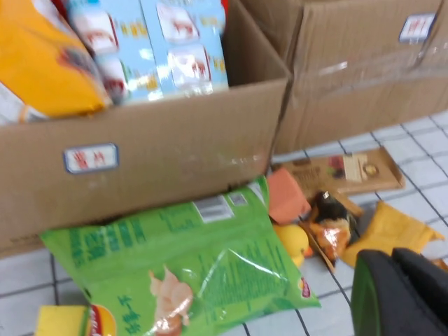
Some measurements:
the small dark packet at 332,222 grip opening	4 cm
line length the green snack bag at 192,269 to the small dark packet at 332,222	16 cm
the green snack bag at 192,269 vs the yellow bag at 50,80 closest	the yellow bag
